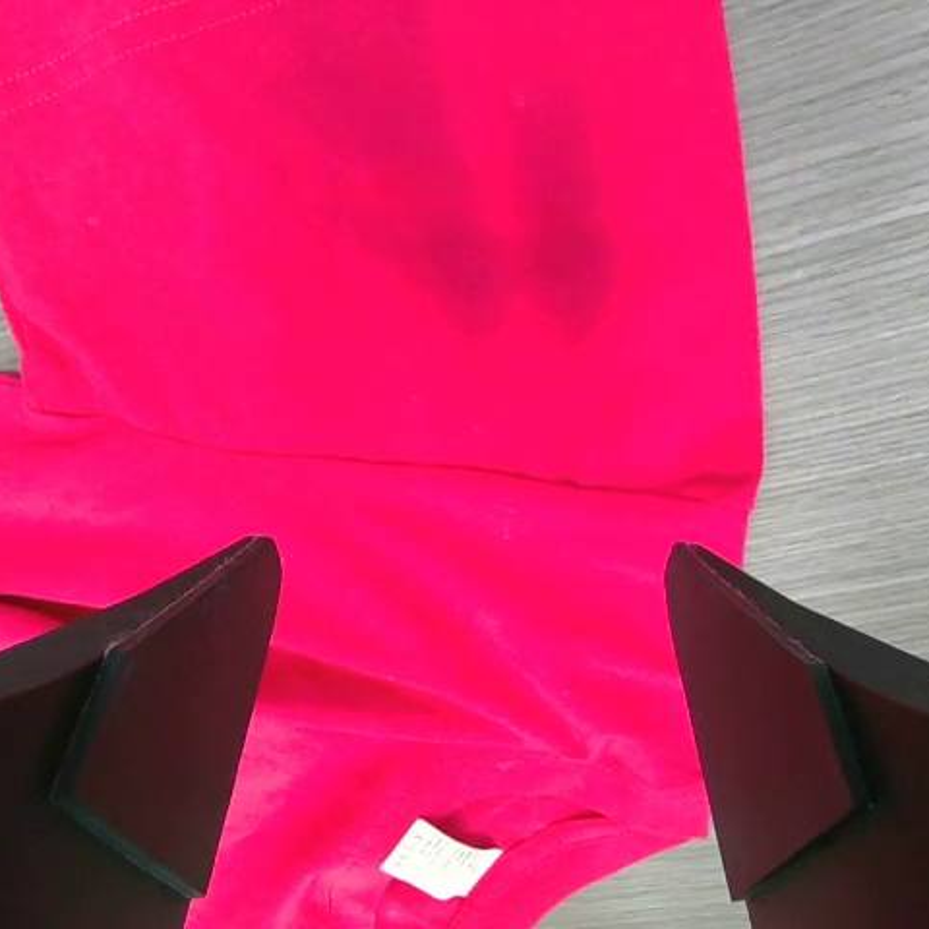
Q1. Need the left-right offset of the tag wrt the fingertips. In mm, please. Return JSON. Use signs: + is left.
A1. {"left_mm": 11}

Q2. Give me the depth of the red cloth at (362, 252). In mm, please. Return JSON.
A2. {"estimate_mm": 194}

